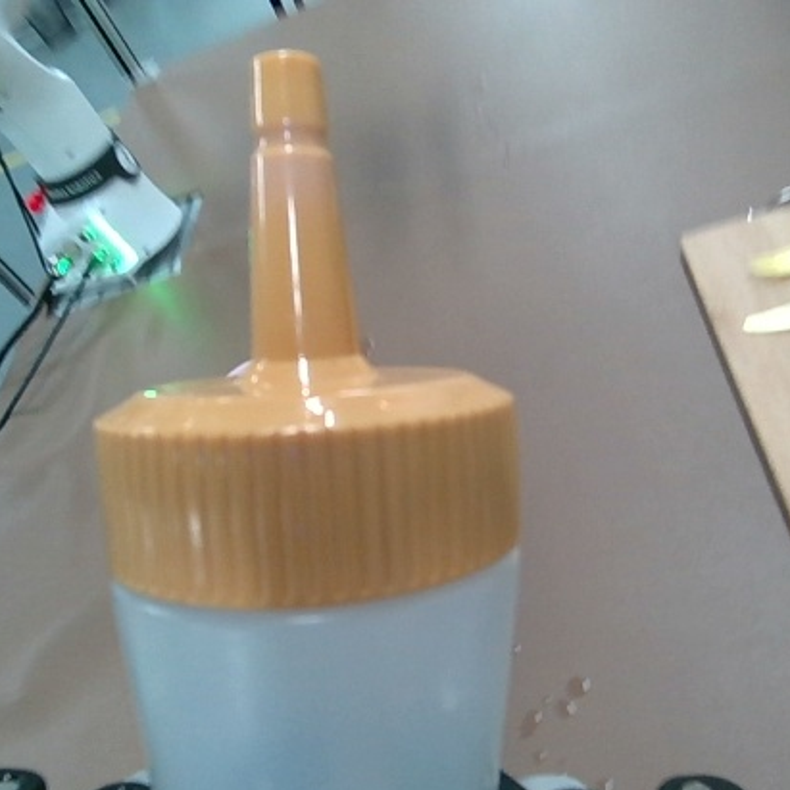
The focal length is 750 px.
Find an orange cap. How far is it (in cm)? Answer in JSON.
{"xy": [318, 479], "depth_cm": 8.3}
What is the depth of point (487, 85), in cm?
102.1
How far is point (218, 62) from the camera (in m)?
1.445
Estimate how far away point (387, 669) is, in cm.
9.0
